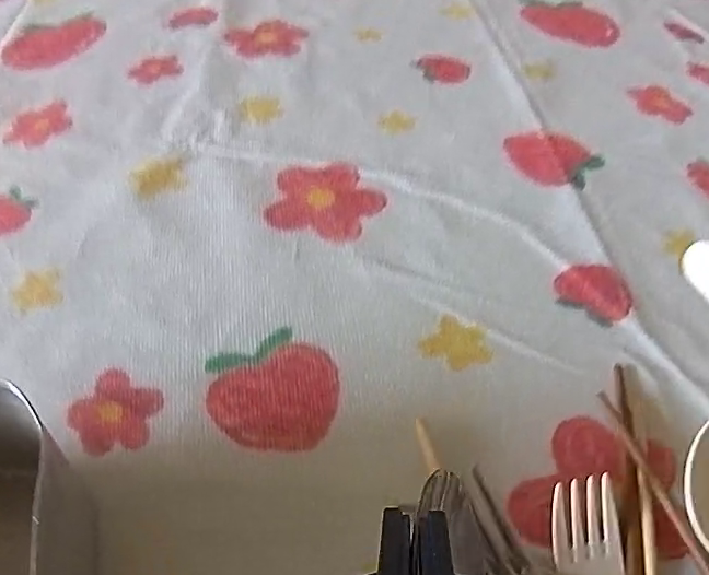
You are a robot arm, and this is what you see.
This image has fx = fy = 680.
Prompt: Give the range difference of the spot at pixel column 653, row 164 relative to the spot at pixel column 195, row 347.
Response: approx. 3.7 inches

Prompt: Give the range difference of the spot at pixel column 349, row 3 relative to the spot at pixel column 523, row 198.
Response: approx. 5.7 inches

Prompt: Give the range difference of the spot at pixel column 143, row 257 relative to the spot at pixel column 219, row 398.
Response: approx. 1.8 inches

Prompt: Need depth of the spot at pixel column 418, row 303 from the camera.
Response: approx. 10.8 inches

Prompt: For the log: distance between the spot at pixel column 523, row 198 and the spot at pixel column 195, row 347?
Response: approx. 6.8 inches

Prompt: How far does the spot at pixel column 349, row 3 sit from the spot at pixel column 219, row 398?
Response: approx. 13.3 inches

